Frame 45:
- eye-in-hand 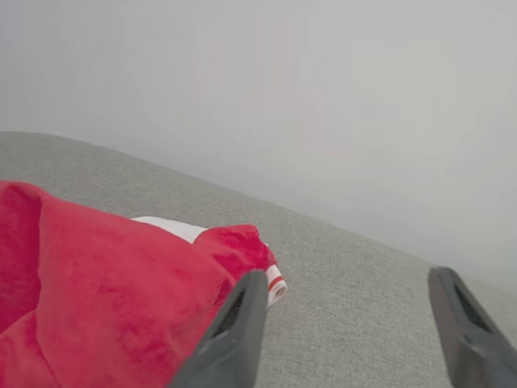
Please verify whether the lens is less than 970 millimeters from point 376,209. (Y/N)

Y

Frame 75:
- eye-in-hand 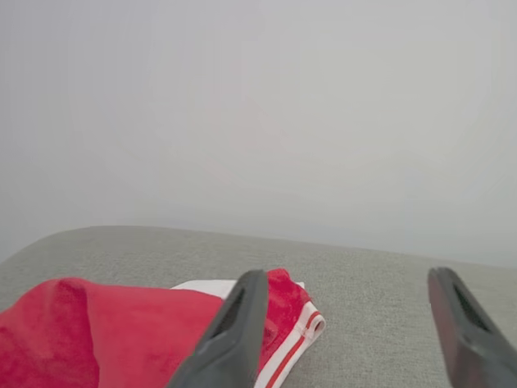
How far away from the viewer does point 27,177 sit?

approximately 672 millimeters

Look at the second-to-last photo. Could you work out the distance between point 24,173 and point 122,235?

approximately 246 millimeters

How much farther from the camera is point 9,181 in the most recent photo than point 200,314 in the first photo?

470 millimeters

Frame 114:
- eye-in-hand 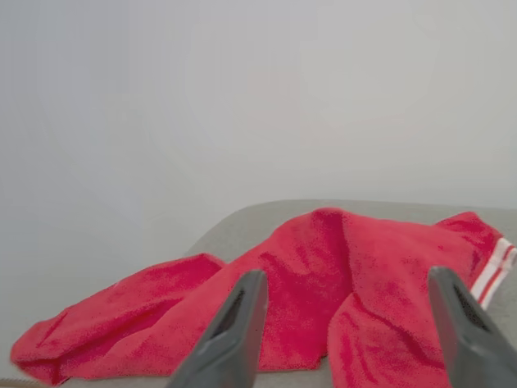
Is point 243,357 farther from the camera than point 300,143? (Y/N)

N

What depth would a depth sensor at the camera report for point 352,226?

approximately 229 millimeters

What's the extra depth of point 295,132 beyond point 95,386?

approximately 340 millimeters

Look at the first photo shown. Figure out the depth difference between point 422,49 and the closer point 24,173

approximately 82 millimeters

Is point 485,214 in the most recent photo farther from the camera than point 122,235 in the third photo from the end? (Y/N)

Y

